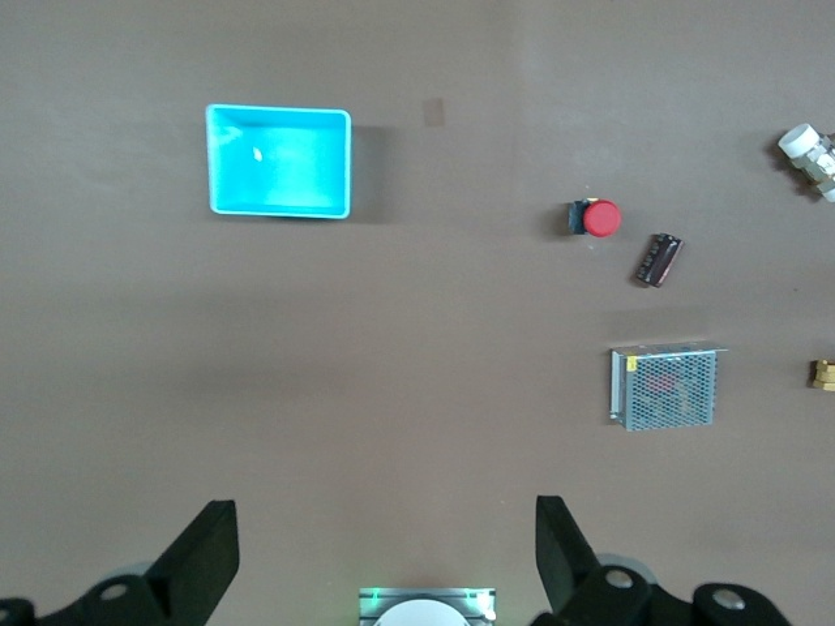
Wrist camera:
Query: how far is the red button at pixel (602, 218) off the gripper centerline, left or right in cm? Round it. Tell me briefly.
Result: Probably 20 cm to the right.
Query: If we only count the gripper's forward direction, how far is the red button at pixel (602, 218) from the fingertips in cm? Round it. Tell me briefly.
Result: About 38 cm.
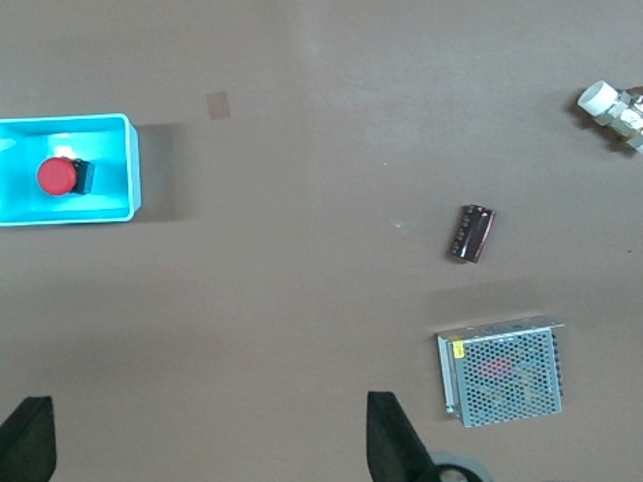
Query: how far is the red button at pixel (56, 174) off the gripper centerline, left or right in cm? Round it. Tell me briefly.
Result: Probably 18 cm to the left.
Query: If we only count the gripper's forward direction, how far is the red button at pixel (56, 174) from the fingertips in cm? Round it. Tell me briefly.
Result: About 37 cm.
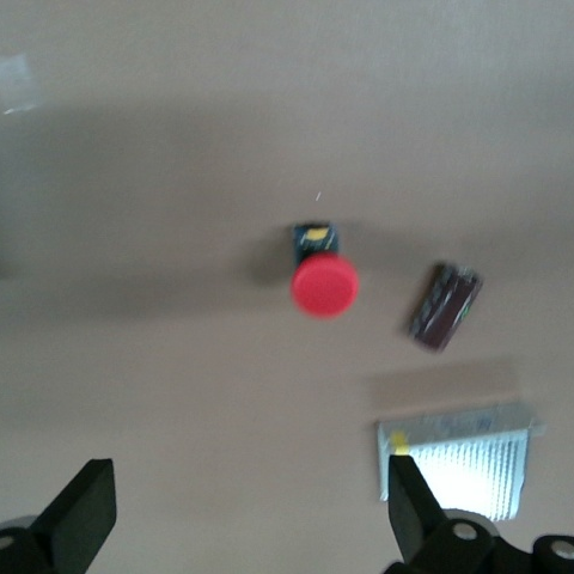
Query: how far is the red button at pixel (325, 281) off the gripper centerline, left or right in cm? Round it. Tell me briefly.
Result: Probably 3 cm to the right.
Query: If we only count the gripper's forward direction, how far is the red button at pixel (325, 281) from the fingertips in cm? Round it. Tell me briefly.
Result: About 10 cm.
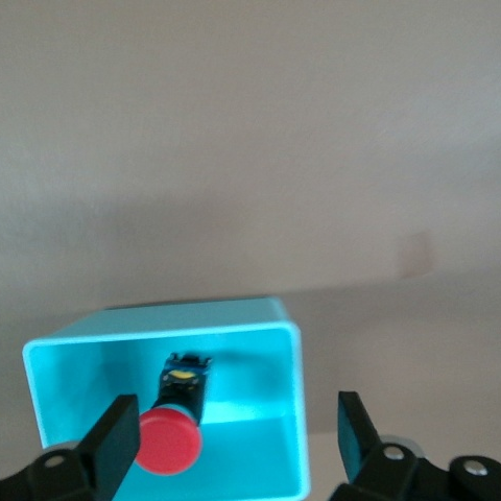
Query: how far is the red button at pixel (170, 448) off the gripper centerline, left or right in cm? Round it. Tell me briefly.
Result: Probably 4 cm to the left.
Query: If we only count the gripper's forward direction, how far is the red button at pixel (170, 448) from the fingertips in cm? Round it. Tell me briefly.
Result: About 5 cm.
